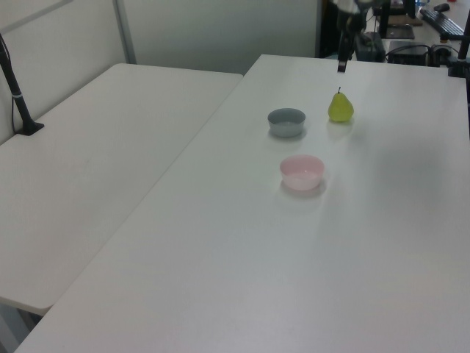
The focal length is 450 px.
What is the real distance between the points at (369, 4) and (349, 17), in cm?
15.6
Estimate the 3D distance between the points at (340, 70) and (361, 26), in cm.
12.5
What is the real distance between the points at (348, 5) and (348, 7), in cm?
0.6
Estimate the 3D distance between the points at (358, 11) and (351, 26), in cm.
4.5
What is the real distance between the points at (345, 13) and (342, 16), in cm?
1.0
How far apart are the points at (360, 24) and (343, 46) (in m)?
0.073
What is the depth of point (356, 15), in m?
1.171
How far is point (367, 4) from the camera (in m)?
1.035
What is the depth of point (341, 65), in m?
1.242
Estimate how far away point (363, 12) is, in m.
1.182
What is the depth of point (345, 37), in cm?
120.7
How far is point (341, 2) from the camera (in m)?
1.160
